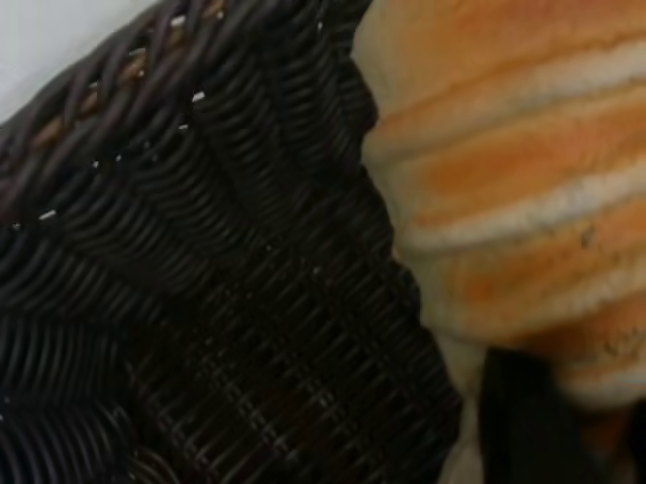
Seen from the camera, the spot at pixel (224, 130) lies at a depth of 233 millimetres.
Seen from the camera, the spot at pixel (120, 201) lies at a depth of 224 millimetres.
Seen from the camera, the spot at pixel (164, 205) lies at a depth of 230 millimetres.
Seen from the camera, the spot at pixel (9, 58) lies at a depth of 243 millimetres.
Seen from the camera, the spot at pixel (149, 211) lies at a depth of 228 millimetres.
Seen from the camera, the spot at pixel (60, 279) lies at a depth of 220 millimetres.
